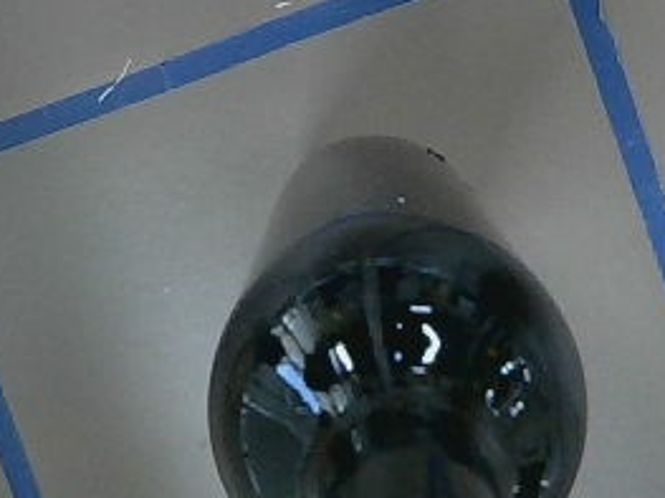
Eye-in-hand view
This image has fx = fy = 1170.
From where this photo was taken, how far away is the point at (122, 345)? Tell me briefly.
The depth of the point at (122, 345) is 41.7 centimetres.
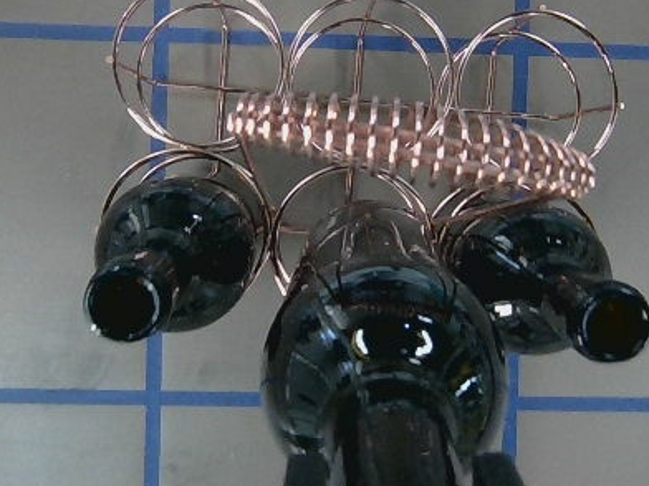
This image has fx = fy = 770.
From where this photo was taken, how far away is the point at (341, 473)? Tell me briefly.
The depth of the point at (341, 473) is 15.1 centimetres.
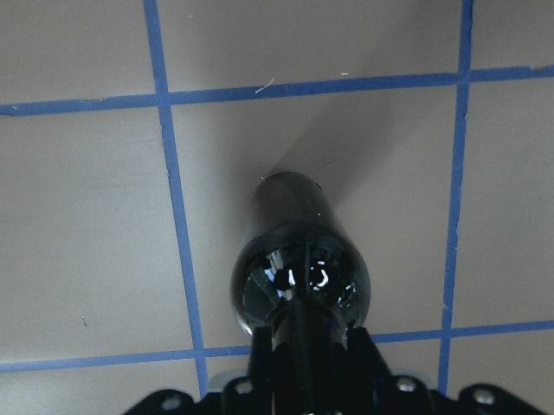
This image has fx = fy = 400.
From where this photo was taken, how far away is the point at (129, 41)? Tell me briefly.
The depth of the point at (129, 41) is 30.6 centimetres.
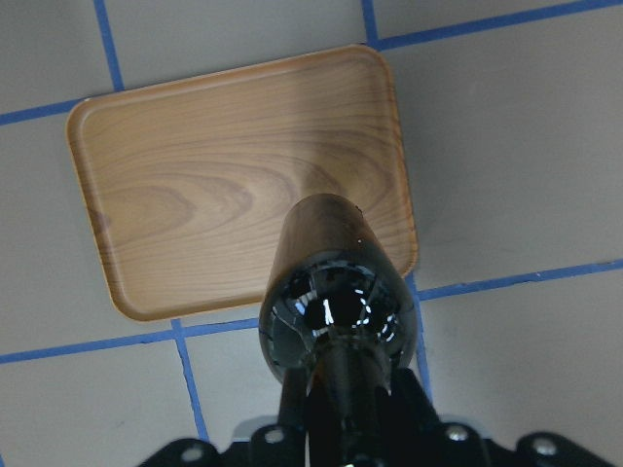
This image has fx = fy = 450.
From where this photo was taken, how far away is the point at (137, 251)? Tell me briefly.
The depth of the point at (137, 251) is 45.2 centimetres.
